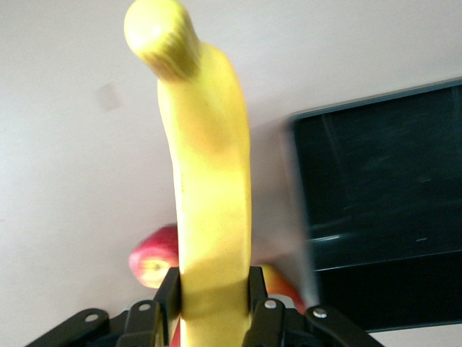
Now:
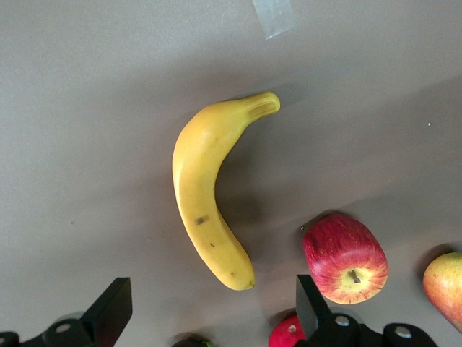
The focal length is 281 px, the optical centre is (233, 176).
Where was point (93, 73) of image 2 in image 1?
out of view
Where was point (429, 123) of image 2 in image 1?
hidden
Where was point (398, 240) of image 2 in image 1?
hidden
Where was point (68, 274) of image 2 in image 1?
out of view
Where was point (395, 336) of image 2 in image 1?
on the gripper
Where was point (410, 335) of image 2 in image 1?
on the gripper
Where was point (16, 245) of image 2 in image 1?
out of view
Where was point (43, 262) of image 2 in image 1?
out of view
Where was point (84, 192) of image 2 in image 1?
out of view
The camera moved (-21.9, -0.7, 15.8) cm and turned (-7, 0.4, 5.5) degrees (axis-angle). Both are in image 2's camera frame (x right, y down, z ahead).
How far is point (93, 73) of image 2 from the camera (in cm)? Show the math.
In image 1: out of view, so can't triangulate
Depth ≈ 19.2 cm
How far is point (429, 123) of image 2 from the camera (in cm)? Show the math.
In image 1: hidden, so can't triangulate
Depth ≈ 20.1 cm
